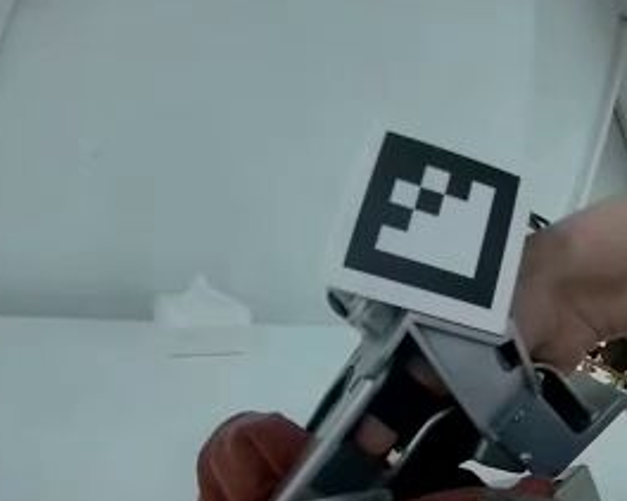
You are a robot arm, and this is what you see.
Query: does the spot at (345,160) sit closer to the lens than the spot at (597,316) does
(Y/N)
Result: N
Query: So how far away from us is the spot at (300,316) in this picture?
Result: 734 mm
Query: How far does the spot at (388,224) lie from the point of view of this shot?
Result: 118 mm
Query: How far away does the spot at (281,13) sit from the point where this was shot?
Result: 582 mm
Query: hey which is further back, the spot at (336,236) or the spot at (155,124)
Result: the spot at (155,124)
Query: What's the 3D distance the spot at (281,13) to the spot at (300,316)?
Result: 550 mm
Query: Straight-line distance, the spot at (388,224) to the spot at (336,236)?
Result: 18 mm
